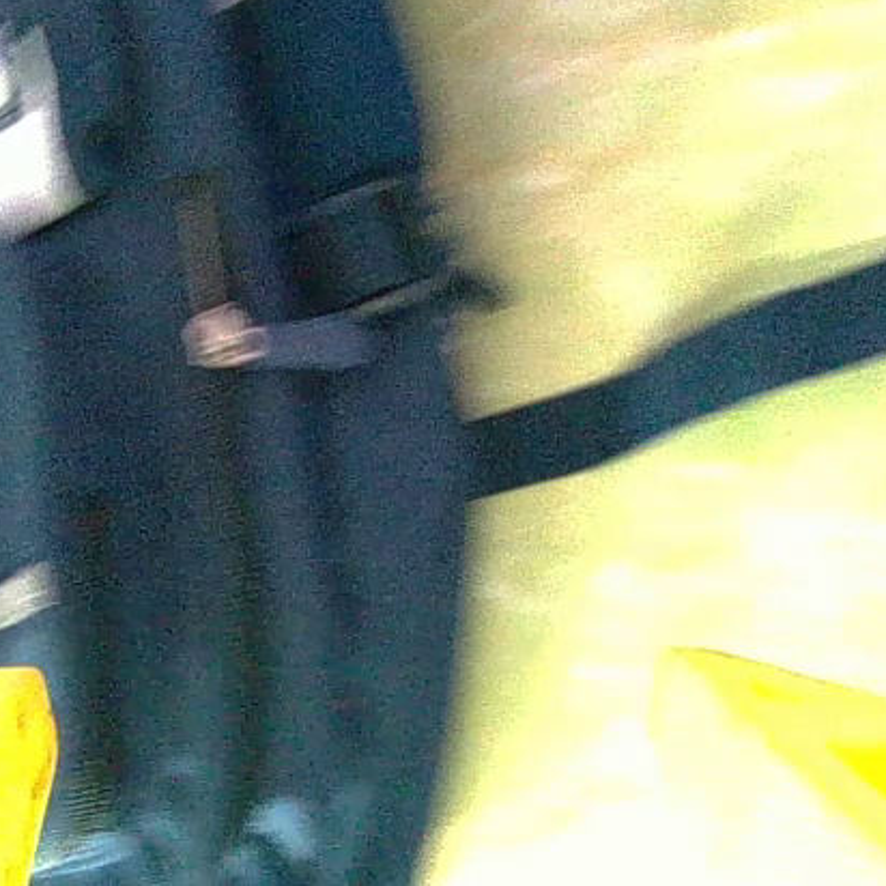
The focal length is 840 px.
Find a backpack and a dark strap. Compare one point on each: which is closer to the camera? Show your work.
Backpack: at (69, 478), depth ≈ 18.8 cm
Dark strap: at (736, 370), depth ≈ 22.1 cm
Depths: 18.8 < 22.1
Closer to the camera: backpack
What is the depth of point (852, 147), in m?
0.224
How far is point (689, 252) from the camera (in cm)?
24.2
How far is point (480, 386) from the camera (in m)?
0.268
